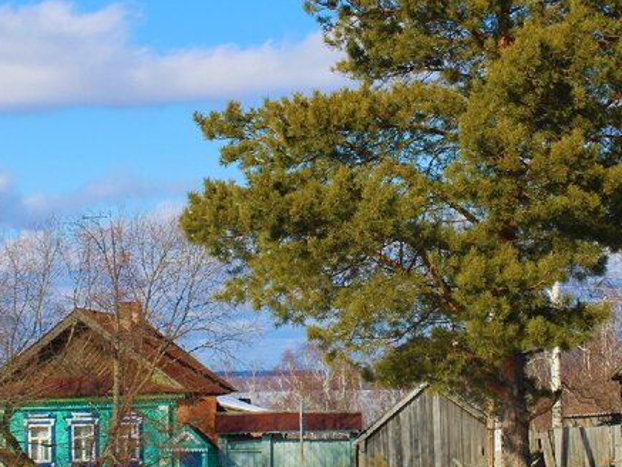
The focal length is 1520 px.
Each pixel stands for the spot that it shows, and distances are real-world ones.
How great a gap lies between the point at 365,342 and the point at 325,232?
1431mm

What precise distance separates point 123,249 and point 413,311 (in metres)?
19.2

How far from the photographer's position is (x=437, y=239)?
660 inches

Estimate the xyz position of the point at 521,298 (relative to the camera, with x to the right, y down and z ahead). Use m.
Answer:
(2.32, 0.71, 16.70)

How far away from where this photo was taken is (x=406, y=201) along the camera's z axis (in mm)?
16288

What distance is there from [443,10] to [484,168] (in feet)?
6.95

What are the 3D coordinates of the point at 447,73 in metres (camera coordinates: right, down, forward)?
(1.64, -1.92, 18.20)

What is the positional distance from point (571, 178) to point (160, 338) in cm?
1992

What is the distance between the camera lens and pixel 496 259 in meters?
16.2

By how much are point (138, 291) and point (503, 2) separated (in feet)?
63.5

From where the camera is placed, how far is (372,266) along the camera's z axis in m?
17.2

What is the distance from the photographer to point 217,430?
51563 millimetres

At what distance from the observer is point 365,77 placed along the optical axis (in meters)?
18.5

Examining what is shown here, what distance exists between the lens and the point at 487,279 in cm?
1624

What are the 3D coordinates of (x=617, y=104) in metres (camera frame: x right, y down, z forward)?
(3.49, -1.47, 17.27)

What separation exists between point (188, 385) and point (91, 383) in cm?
825

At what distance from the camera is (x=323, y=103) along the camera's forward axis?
1674cm

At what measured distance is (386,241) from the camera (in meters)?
16.5
